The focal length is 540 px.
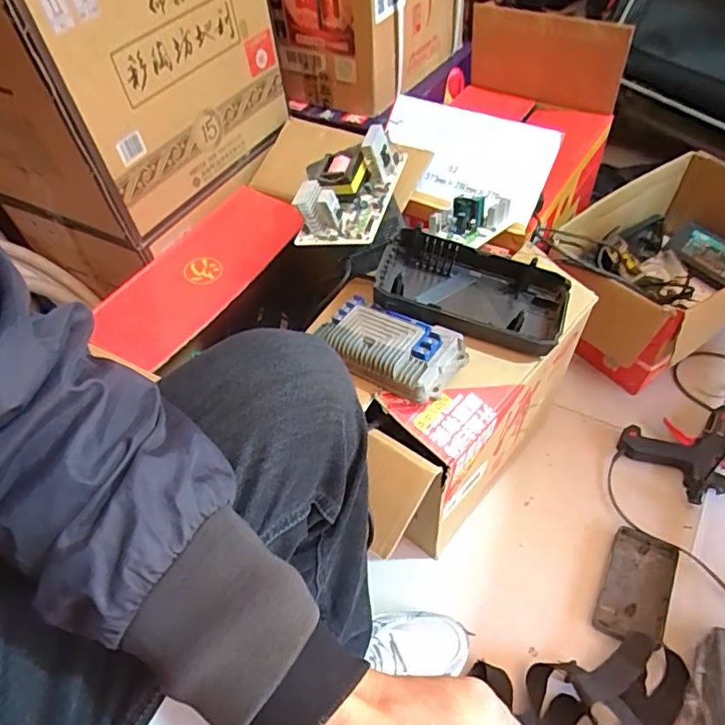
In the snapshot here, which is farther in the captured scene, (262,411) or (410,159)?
(410,159)

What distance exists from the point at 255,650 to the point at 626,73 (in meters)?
1.19

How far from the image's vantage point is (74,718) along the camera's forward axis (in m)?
0.27

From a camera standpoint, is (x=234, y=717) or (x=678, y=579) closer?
(x=234, y=717)

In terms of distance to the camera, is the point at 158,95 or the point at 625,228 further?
the point at 625,228

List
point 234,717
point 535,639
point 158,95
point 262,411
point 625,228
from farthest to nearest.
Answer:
1. point 625,228
2. point 158,95
3. point 535,639
4. point 262,411
5. point 234,717

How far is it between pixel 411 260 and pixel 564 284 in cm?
18.7

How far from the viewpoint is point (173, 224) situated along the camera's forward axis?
828 mm

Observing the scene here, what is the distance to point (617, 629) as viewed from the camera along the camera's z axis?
67.1 cm

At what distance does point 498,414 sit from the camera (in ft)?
1.93

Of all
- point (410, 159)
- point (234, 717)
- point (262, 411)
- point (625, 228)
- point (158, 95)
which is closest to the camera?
point (234, 717)

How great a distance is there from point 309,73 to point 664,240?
0.74m

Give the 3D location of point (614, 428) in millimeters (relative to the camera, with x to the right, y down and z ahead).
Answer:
(411, 109, 862)

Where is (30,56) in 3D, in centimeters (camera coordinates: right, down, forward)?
(-35.6, -32.6, 60.6)

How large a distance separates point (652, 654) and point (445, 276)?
521mm

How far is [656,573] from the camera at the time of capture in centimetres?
70.9

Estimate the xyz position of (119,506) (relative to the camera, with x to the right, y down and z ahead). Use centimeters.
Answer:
(-11.2, 6.7, 24.5)

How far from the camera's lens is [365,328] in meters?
0.60

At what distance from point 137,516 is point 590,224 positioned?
38.11 inches

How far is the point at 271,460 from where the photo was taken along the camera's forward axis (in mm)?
321

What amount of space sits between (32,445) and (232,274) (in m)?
0.57

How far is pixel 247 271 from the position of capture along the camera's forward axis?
2.629 ft

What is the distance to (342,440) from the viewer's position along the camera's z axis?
0.36 m
